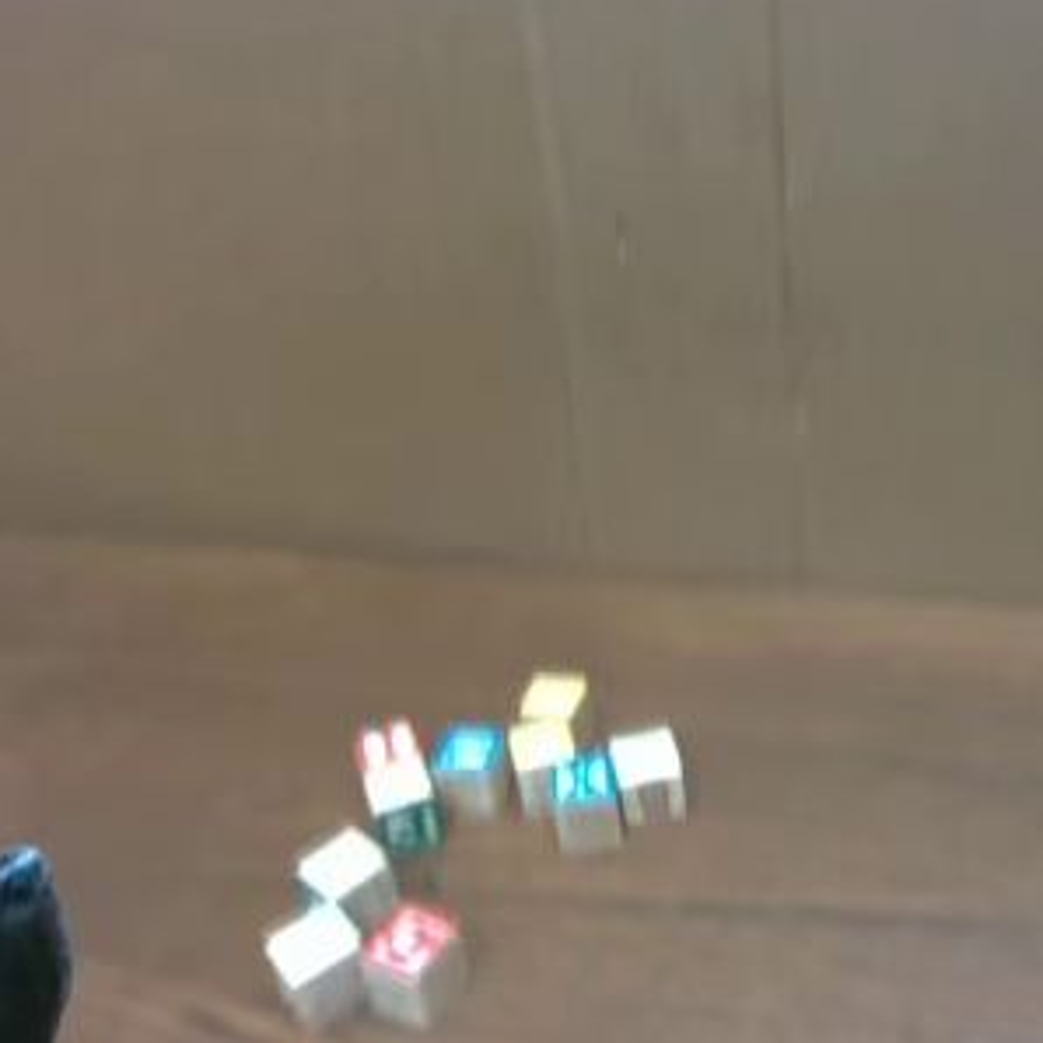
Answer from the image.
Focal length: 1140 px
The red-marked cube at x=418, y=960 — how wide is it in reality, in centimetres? 4.3 cm.
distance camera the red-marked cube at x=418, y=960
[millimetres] 451 mm.
